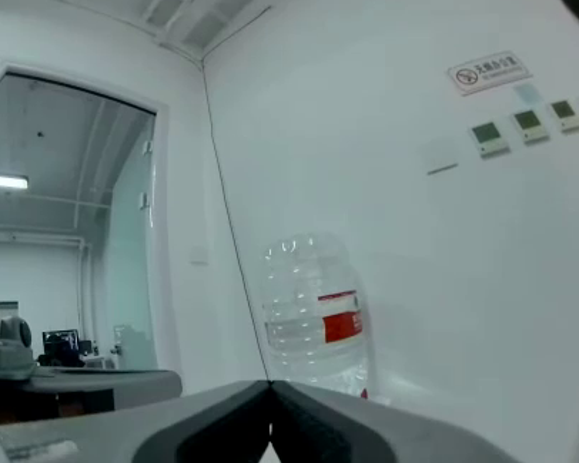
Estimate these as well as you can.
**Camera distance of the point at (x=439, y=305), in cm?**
~48 cm.

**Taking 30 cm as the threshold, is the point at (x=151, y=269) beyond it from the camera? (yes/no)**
Yes.

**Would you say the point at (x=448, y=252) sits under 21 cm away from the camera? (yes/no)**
No.

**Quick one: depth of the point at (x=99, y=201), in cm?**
~275 cm.

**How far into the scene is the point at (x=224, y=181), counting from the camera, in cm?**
~105 cm.

